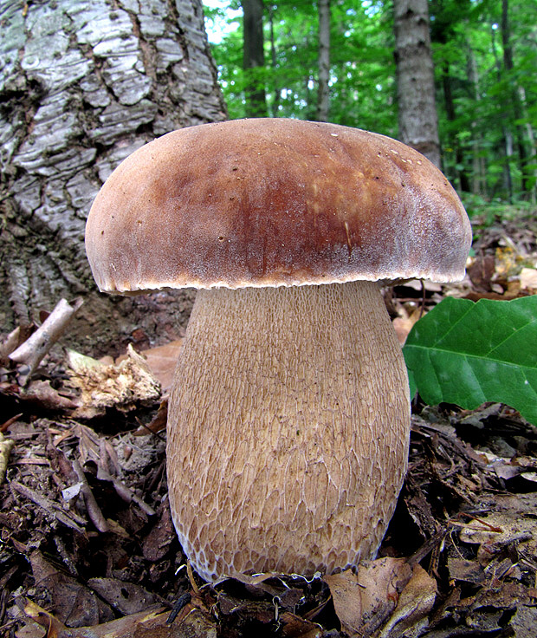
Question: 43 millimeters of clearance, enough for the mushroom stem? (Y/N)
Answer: N

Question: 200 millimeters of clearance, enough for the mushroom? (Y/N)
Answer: Y

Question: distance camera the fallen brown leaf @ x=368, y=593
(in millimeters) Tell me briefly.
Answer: Around 155 millimeters.

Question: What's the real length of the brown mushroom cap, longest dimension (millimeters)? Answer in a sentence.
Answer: I'd say 97 millimeters.

